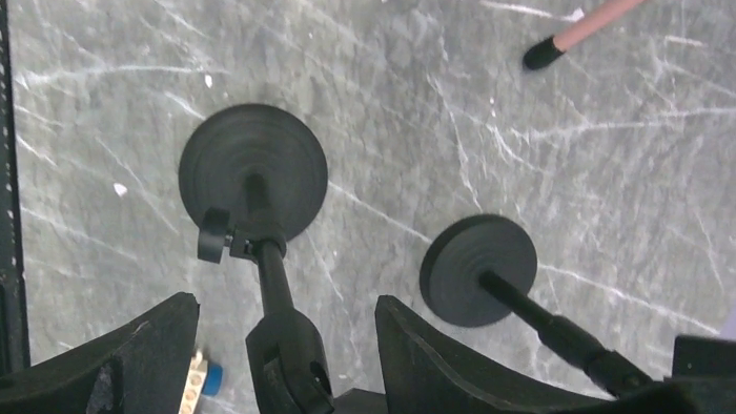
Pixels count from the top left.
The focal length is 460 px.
The gap between the jaw tips and the stand at (479, 264) is about 0.303m.
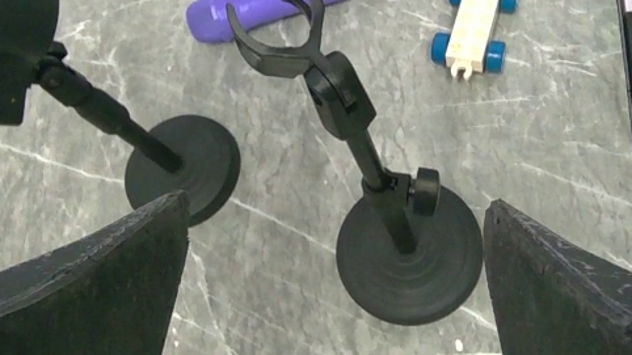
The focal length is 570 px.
The gap between the jaw tips and the clip stand at (1, 54) is about 0.270m.
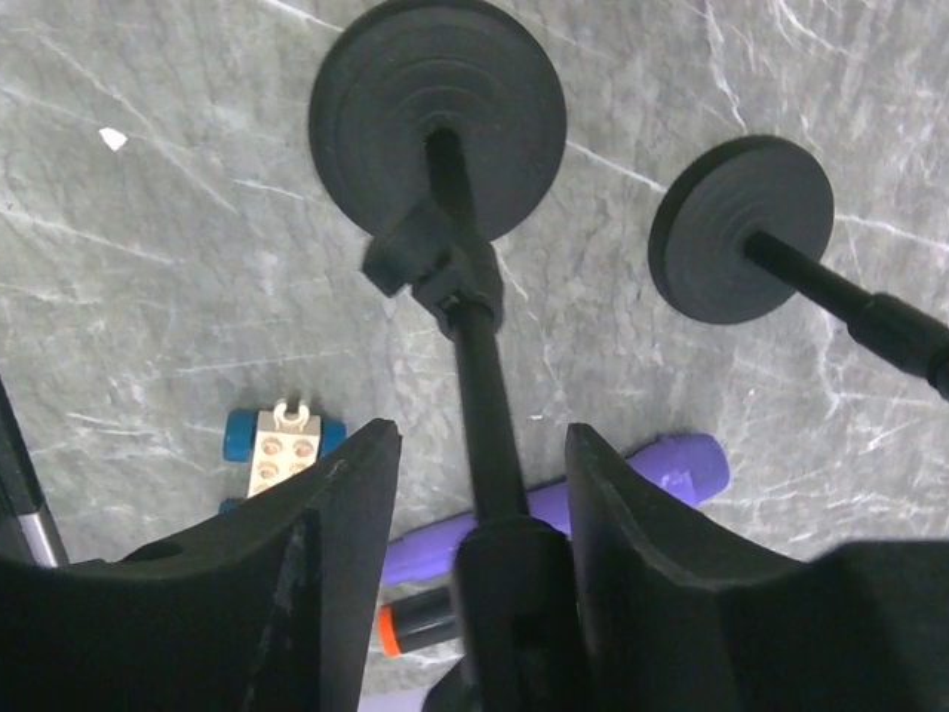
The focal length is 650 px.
The gap between the jaw tips and the purple microphone is about 0.289m.
